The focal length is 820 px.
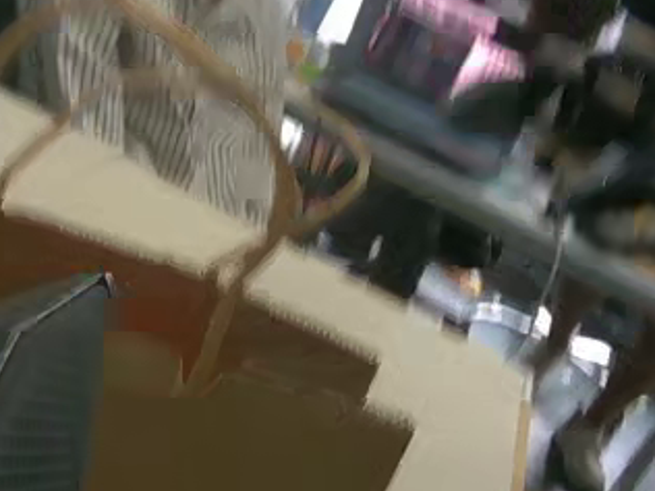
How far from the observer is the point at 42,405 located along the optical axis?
0.076 meters

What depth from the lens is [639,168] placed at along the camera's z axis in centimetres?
35.5

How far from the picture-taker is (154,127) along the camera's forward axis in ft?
3.387

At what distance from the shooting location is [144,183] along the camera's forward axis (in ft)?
2.631

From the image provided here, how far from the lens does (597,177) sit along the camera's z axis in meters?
0.363

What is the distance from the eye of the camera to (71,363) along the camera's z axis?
0.085m

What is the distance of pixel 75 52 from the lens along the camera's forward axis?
93.3 centimetres
